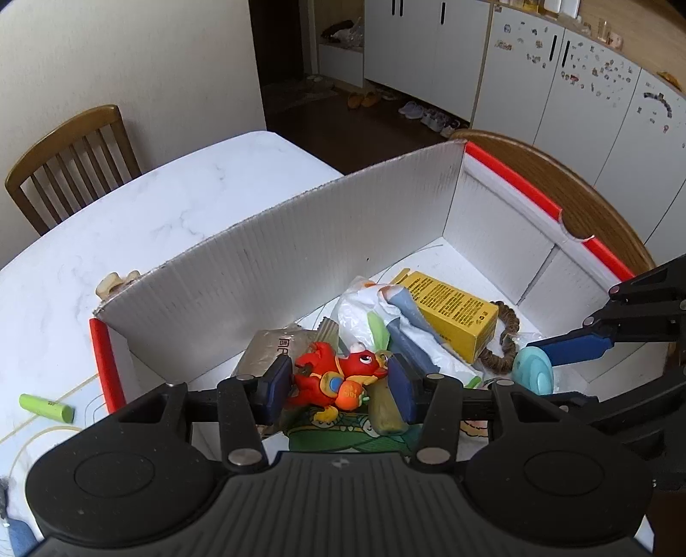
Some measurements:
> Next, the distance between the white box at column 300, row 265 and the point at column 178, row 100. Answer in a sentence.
I get 104.6 centimetres.
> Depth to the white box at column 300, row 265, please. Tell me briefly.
Somewhere near 21.2 centimetres.
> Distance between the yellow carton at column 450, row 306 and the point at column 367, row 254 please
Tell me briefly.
~8.1 centimetres
